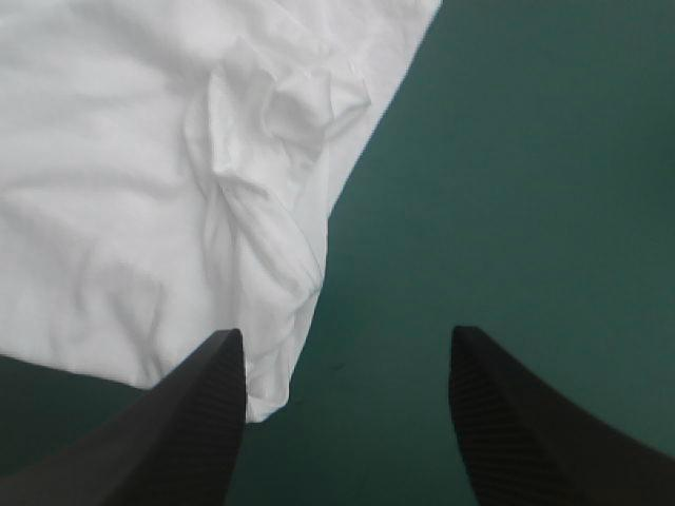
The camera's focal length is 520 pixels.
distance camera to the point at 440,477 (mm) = 322
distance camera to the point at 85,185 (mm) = 314
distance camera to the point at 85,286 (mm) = 308
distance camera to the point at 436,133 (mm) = 340
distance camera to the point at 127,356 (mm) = 308
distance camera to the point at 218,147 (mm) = 323
